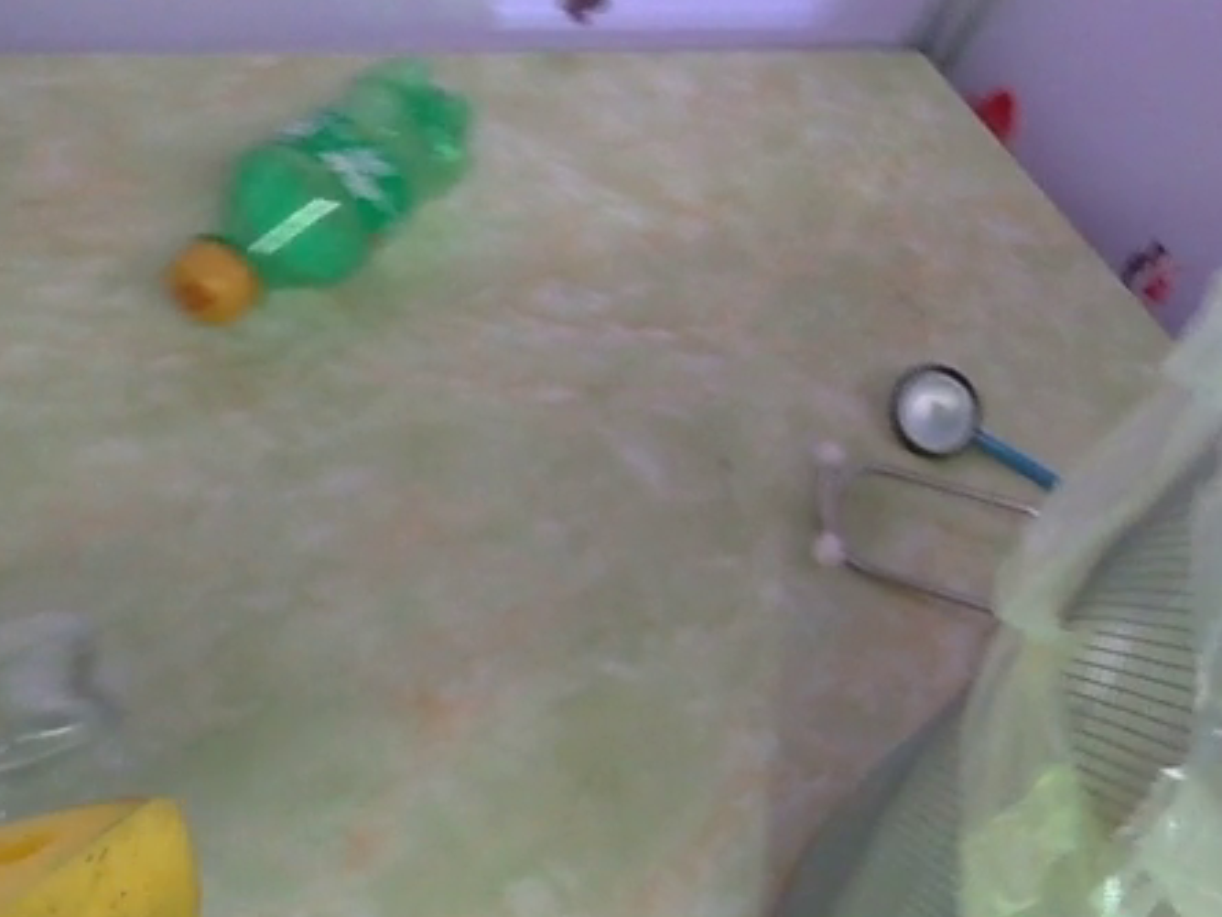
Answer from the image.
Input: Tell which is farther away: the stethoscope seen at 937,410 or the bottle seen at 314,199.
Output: The stethoscope lies farther out.
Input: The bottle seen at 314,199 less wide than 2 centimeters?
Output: no
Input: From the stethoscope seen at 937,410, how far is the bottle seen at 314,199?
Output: About 296 millimeters, straight-line.
